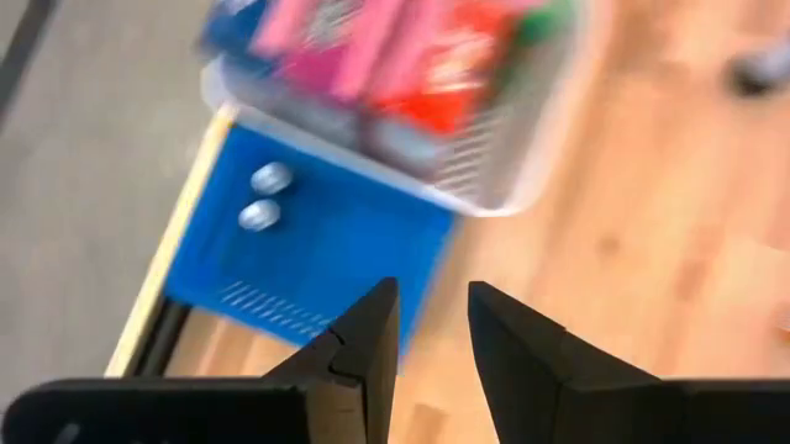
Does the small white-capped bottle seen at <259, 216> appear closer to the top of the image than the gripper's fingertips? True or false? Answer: true
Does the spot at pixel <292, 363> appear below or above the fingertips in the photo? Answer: below
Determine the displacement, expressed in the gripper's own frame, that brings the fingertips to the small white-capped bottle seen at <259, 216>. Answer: 10.3 cm to the left, 2.9 cm down, 15.4 cm forward
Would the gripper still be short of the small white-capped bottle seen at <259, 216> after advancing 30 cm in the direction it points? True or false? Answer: false
